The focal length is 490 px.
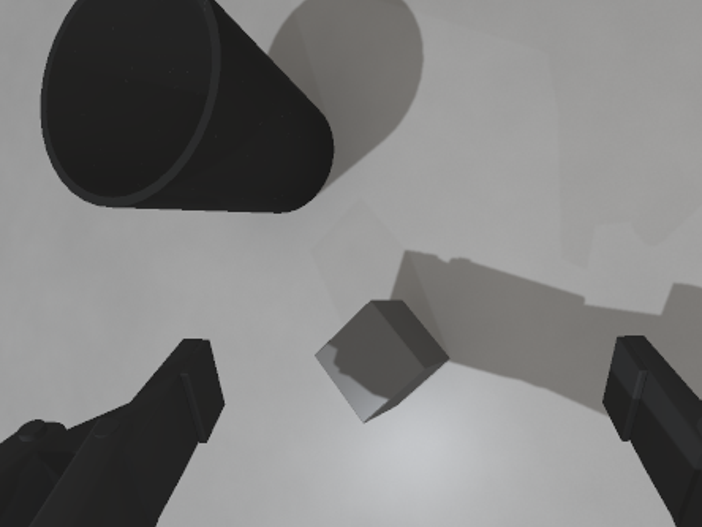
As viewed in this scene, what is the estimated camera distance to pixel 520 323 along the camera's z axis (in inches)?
6.76

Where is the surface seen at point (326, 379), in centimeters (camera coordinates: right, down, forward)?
(-1.0, 4.9, 20.8)

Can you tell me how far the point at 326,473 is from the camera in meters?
0.205

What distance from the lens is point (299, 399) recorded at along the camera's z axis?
0.214 metres

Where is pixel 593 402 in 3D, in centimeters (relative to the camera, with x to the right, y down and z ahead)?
(8.3, 4.8, 15.8)

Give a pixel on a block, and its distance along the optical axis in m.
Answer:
(380, 356), 0.165 m

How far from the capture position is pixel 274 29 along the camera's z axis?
0.233m

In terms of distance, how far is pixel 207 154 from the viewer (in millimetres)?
146

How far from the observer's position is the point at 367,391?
16.6 centimetres

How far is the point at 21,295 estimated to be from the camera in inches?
12.10

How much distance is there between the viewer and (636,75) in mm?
159

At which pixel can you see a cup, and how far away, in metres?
(155, 98), 0.200 metres

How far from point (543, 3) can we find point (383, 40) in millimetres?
65
